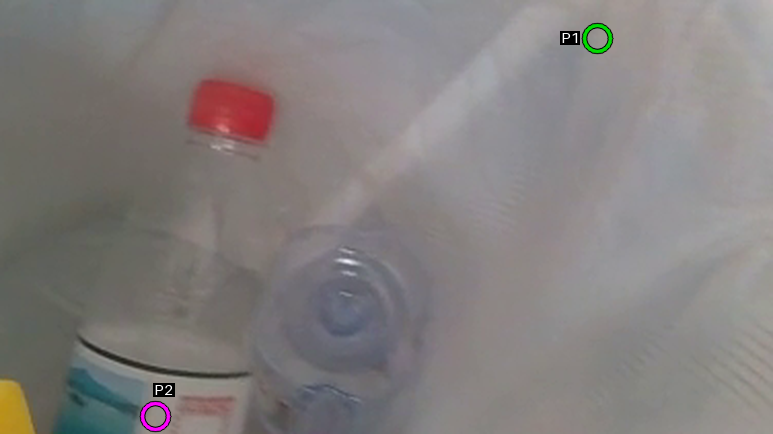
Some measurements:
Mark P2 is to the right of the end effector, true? No
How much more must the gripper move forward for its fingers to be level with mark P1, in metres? 0.132
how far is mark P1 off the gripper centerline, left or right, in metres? right: 0.043
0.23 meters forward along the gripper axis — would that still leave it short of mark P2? No
